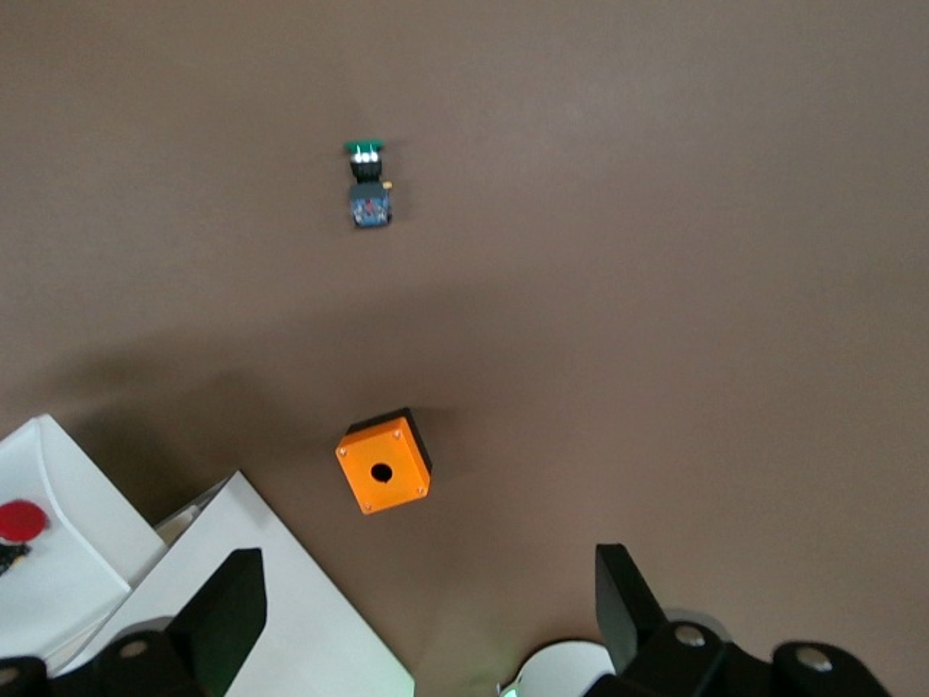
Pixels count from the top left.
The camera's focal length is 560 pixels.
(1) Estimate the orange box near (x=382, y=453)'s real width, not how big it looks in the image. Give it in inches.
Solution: Approximately 3.4 in.
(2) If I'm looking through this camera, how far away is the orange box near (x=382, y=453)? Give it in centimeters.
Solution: Looks like 57.0 cm.
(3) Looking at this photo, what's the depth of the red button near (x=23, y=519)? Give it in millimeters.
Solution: The camera is 489 mm from the red button near (x=23, y=519).
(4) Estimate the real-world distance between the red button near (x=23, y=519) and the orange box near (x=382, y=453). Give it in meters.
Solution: Best guess: 0.317 m.
